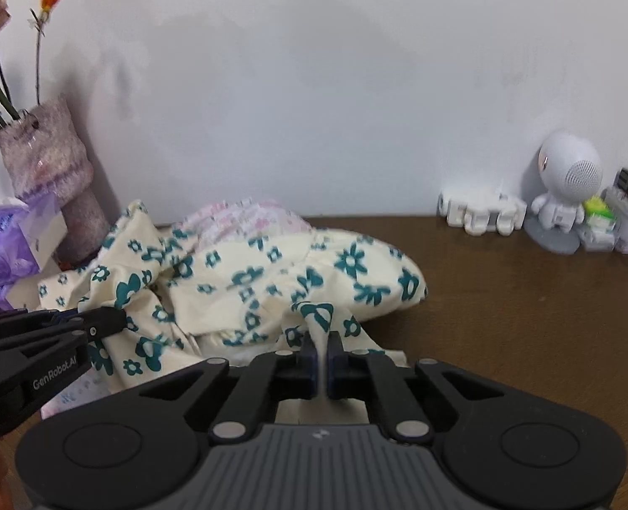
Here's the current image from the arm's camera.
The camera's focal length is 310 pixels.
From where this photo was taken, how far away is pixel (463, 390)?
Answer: 7.3 cm
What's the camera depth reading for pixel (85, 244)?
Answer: 38.0 cm
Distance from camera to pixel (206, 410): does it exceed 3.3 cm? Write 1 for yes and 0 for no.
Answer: 1
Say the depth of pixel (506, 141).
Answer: 30.3 cm
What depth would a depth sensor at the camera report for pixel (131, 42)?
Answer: 27.7 cm
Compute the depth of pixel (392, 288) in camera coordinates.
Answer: 22.9 cm
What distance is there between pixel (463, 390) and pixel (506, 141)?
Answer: 34.2 cm
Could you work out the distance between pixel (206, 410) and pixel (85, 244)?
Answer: 44.7 cm
